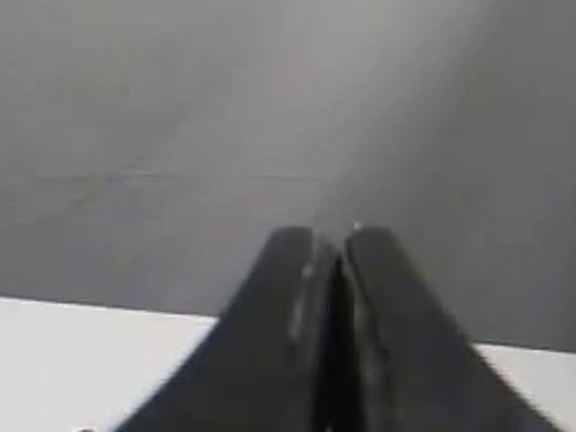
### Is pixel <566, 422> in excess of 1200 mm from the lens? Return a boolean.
false

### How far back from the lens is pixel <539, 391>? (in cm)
68.1 cm

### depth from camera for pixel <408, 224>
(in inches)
44.6 in

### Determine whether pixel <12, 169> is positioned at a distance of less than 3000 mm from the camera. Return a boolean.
true

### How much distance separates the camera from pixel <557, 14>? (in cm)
103.3 cm

